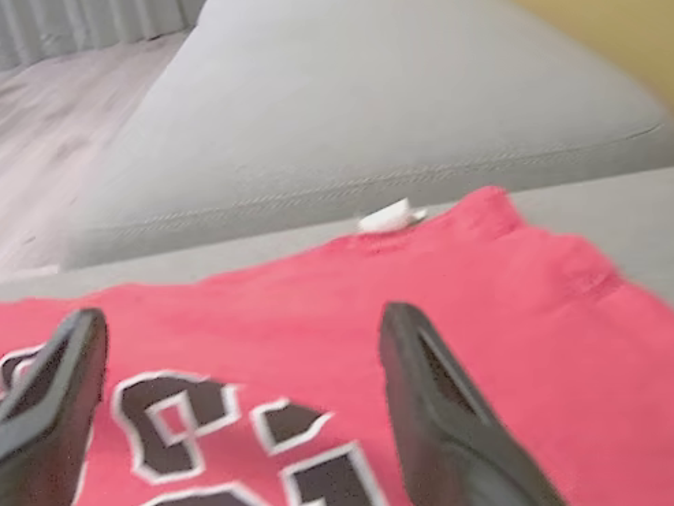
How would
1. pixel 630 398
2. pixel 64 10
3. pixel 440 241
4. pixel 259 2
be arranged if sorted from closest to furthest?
pixel 630 398 → pixel 440 241 → pixel 259 2 → pixel 64 10

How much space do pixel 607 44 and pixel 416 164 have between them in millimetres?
341

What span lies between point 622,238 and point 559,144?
0.789ft

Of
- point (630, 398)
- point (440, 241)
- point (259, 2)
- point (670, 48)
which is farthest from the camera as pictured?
point (259, 2)

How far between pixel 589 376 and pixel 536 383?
0.70 inches

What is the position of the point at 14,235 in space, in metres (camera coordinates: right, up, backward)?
(-0.734, 0.040, -1.450)

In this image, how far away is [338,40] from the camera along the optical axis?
851 millimetres

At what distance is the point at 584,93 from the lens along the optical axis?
2.028 feet

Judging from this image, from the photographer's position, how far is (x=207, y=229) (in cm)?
56.8

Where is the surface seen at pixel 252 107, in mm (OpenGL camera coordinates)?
(-87, 147, -681)

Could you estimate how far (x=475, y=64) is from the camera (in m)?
0.696

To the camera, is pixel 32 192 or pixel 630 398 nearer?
pixel 630 398

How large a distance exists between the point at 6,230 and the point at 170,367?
55.83 inches

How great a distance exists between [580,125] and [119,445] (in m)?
0.472

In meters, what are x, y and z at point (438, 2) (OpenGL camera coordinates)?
(0.140, 0.358, -1.003)

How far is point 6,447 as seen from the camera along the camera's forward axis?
75 mm

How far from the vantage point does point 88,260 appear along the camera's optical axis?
57.6cm

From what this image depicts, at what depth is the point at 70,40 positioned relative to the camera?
348.8 cm

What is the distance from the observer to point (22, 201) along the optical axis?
163.9 cm

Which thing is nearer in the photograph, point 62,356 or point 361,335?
point 62,356

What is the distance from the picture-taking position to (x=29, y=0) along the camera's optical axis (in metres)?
3.378

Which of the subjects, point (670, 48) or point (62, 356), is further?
point (670, 48)

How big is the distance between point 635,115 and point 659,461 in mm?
443
